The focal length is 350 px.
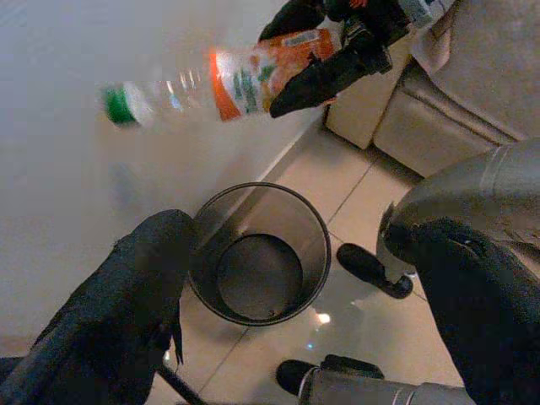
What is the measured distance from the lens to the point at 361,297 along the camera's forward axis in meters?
0.801

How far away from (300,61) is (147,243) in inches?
7.97

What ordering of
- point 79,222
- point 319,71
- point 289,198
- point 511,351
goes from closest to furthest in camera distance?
point 511,351 → point 319,71 → point 79,222 → point 289,198

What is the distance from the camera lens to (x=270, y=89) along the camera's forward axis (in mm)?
249

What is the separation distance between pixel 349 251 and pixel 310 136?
0.329 metres

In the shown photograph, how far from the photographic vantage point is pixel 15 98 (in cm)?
26.0

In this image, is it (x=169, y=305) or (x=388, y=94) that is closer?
(x=169, y=305)

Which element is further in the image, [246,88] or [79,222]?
[79,222]

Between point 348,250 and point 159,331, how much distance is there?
0.775 meters

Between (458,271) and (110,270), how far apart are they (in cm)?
7.6

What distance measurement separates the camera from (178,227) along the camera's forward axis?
9.1cm

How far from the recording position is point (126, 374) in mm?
65

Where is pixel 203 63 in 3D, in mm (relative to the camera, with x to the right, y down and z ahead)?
(-50, -100, 250)

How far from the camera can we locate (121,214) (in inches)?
18.36

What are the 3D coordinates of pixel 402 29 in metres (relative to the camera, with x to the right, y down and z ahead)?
(0.079, -0.105, 0.207)

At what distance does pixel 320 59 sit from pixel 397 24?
2.12 inches

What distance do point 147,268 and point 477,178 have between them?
1.095ft

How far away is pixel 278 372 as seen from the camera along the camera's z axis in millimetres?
734

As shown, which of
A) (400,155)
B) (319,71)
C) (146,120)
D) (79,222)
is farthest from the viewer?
(400,155)

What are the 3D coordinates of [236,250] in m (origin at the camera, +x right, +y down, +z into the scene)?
(-0.085, 0.113, 0.807)

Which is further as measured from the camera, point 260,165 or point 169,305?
point 260,165

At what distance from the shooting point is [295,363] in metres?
0.735

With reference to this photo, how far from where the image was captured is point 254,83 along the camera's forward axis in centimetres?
24.8
